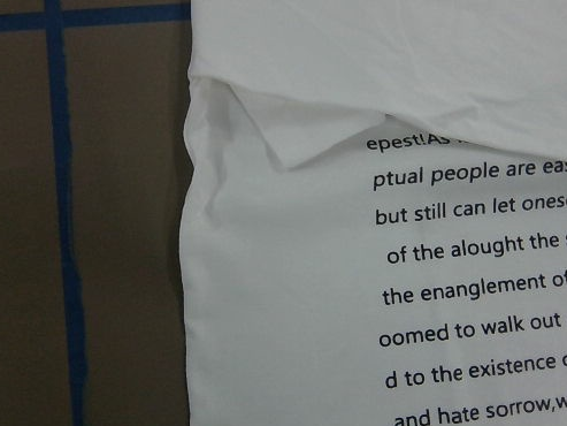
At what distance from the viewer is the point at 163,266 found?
0.947ft

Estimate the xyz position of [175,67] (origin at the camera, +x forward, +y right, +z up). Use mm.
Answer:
(298, -61, 82)

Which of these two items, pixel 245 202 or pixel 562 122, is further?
pixel 562 122

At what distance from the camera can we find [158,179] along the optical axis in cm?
29.2

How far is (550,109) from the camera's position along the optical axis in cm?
31.7

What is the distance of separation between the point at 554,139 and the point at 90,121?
26.5 cm

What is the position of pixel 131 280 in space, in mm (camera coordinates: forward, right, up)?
(286, -82, -36)

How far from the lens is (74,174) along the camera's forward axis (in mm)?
287

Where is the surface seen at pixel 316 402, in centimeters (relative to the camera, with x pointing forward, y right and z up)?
(29.0, 1.8, -10.2)

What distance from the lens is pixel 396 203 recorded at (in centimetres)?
30.1

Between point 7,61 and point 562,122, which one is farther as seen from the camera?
point 562,122

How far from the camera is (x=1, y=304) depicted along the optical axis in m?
0.277

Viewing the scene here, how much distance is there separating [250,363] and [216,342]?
0.021 m

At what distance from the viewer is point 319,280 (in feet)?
0.965

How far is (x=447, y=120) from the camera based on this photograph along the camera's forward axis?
0.306 metres

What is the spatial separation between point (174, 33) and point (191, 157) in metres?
0.072

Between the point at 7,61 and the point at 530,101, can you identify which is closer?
the point at 7,61

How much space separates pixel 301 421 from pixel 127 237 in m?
0.137

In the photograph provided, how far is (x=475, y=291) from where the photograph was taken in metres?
0.302

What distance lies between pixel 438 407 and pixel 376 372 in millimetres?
38

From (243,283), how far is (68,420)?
4.53 inches
